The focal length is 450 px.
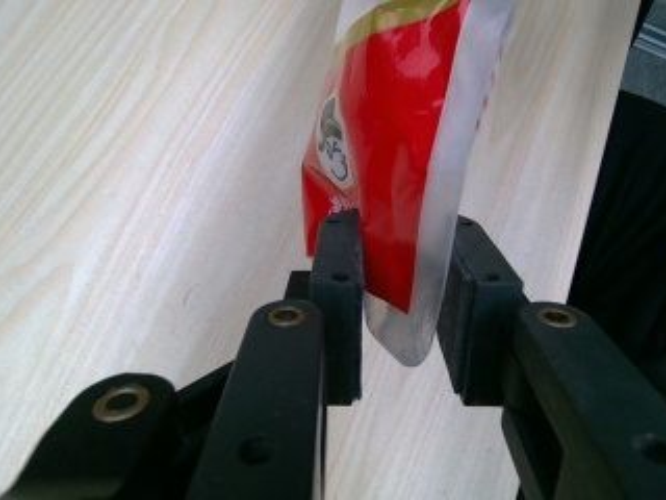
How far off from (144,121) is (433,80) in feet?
0.71

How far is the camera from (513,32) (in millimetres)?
286

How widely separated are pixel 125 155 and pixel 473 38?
21.8cm

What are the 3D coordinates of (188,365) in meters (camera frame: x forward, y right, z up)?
(0.212, -0.066, -0.053)

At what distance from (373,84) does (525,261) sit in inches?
7.34

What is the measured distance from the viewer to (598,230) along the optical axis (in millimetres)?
329

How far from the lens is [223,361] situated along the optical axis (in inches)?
8.41

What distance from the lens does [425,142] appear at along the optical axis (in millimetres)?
78

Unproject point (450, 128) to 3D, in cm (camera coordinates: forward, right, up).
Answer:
(7.6, 2.0, 2.1)

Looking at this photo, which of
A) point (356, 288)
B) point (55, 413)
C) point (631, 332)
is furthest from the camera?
point (631, 332)

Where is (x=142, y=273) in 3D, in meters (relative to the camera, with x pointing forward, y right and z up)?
(0.225, -0.092, -0.012)

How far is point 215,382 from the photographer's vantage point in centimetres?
7.3

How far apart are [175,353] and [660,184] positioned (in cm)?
36.5

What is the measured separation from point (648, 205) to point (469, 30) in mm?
342

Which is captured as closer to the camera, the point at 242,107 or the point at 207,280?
the point at 207,280

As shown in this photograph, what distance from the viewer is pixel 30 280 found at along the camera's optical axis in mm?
221

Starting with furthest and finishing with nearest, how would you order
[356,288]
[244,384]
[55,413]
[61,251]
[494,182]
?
[494,182], [61,251], [55,413], [356,288], [244,384]

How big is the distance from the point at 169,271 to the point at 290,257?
0.06 meters

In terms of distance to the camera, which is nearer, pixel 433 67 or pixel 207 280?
pixel 433 67

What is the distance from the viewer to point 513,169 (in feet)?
0.83

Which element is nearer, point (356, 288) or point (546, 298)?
point (356, 288)

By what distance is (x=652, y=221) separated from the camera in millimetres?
326

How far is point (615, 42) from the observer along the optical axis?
0.947ft
